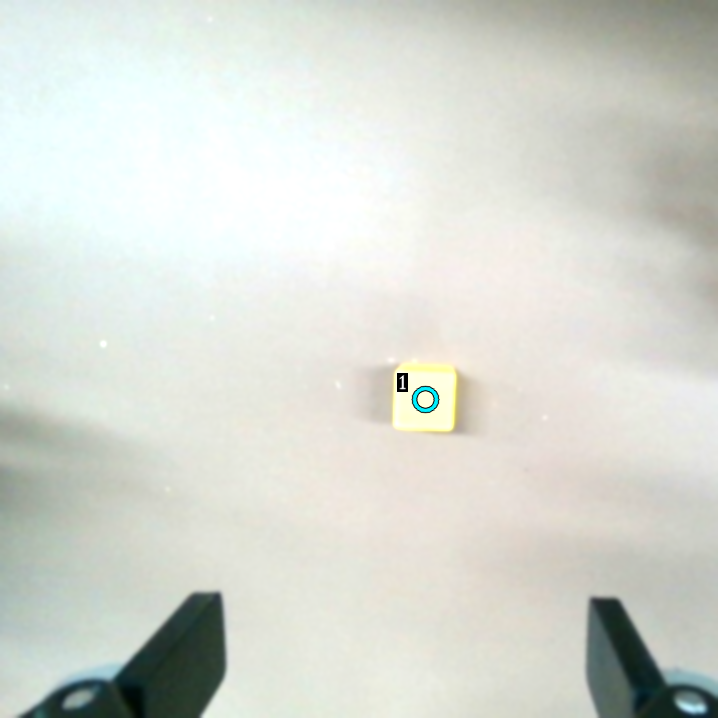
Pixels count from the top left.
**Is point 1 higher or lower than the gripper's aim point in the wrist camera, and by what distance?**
0.7 centimetres up

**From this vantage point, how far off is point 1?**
52.6 centimetres

